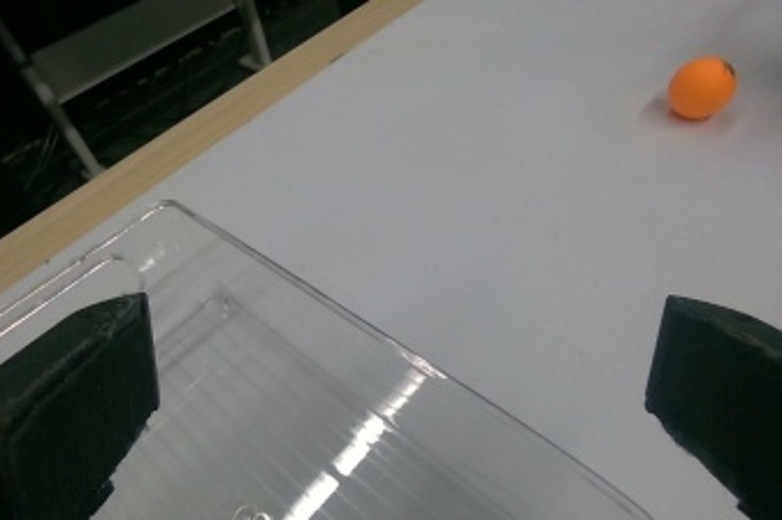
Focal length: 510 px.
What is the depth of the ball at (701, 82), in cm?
34.0
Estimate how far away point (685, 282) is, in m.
0.281
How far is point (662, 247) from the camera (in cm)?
29.9
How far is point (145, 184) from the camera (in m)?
0.453
